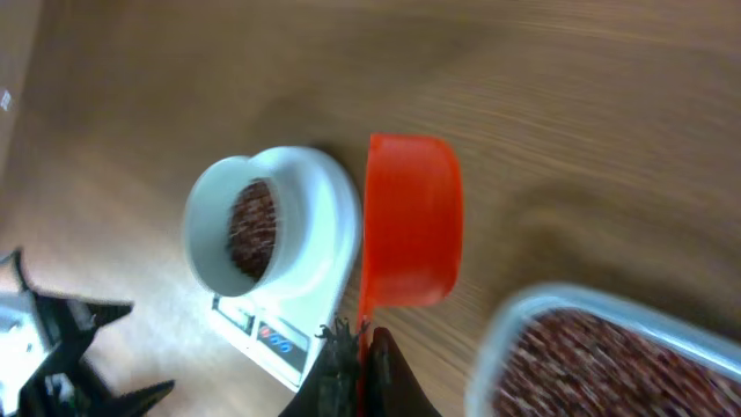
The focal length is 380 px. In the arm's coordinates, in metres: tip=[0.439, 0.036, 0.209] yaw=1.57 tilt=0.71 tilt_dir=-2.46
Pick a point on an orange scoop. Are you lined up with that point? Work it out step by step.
Orange scoop: at (412, 239)
Where the gripper would land if lowered straight down: (505, 279)
Offset right in the picture ≈ 0.011 m (as if seen from straight overhead; perspective puts the point's pixel left of the landing spot)
Offset up in the picture ≈ 0.026 m
Picture right, in the arm's axes = (cos(yaw), sin(yaw)) = (cos(1.57), sin(1.57)) = (0.001, 1.000)
Picture up, in the arm's axes = (-sin(yaw), cos(yaw)) = (-1.000, 0.001)
Move = offset right × picture right + offset up × picture up = 0.011 × (0.001, 1.000) + 0.026 × (-1.000, 0.001) = (-0.026, 0.011) m
Target = tip + move = (0.439, 0.036) + (-0.026, 0.011) = (0.413, 0.047) m
Distance to move = √((-0.026)² + 0.011²) = 0.028 m
Lined up (within 0.02 m)? 0.028 ≥ 0.02, so no
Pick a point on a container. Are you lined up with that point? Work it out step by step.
Container: at (698, 345)
Where the gripper would land if lowered straight down: (505, 279)
Offset right in the picture ≈ 0.098 m
Offset up in the picture ≈ -0.022 m
Picture right, in the arm's axes = (cos(yaw), sin(yaw)) = (cos(1.57), sin(1.57)) = (0.001, 1.000)
Picture up, in the arm's axes = (-sin(yaw), cos(yaw)) = (-1.000, 0.001)
Move = offset right × picture right + offset up × picture up = 0.098 × (0.001, 1.000) + (-0.022) × (-1.000, 0.001) = (0.022, 0.098) m
Target = tip + move = (0.439, 0.036) + (0.022, 0.098) = (0.461, 0.134) m
Distance to move = √(0.022² + 0.098²) = 0.100 m
Lined up (within 0.02 m)? 0.100 ≥ 0.02, so no
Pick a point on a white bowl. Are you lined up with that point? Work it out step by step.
White bowl: at (220, 185)
Where the gripper would land if lowered straight down: (505, 279)
Offset right in the picture ≈ -0.243 m
Offset up in the picture ≈ 0.081 m
Picture right, in the arm's axes = (cos(yaw), sin(yaw)) = (cos(1.57), sin(1.57)) = (0.001, 1.000)
Picture up, in the arm's axes = (-sin(yaw), cos(yaw)) = (-1.000, 0.001)
Move = offset right × picture right + offset up × picture up = -0.243 × (0.001, 1.000) + 0.081 × (-1.000, 0.001) = (-0.081, -0.243) m
Target = tip + move = (0.439, 0.036) + (-0.081, -0.243) = (0.358, -0.207) m
Distance to move = √((-0.081)² + (-0.243)²) = 0.256 m
Lined up (within 0.02 m)? 0.256 ≥ 0.02, so no
